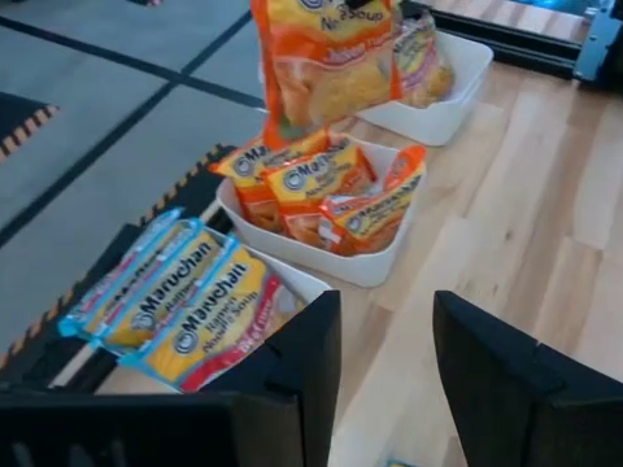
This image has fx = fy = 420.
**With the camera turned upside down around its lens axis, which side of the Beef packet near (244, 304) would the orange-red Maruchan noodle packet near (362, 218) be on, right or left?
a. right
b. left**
b

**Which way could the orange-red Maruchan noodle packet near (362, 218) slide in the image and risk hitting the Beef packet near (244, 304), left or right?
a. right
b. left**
b

